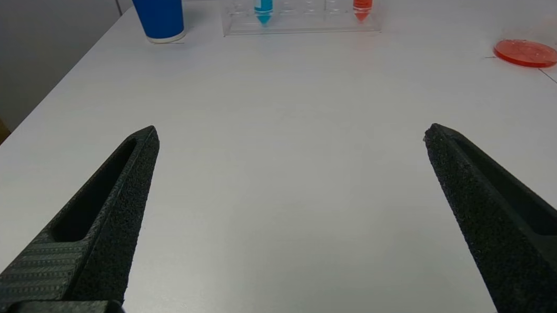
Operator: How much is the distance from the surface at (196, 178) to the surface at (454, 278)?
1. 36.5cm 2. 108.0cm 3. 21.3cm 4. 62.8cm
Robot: 3. 21.3cm
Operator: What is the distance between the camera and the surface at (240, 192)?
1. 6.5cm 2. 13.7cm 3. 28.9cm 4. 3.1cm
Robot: 3. 28.9cm
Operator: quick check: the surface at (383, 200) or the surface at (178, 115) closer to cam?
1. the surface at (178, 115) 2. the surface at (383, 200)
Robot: 2. the surface at (383, 200)
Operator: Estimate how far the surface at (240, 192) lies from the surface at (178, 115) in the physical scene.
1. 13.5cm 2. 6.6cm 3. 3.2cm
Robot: 1. 13.5cm
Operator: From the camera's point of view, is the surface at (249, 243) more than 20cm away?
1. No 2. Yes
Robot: 2. Yes
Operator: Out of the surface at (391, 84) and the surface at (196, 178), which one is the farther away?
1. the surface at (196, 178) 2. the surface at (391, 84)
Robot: 2. the surface at (391, 84)
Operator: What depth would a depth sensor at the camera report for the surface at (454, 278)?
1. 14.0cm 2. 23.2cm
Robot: 2. 23.2cm
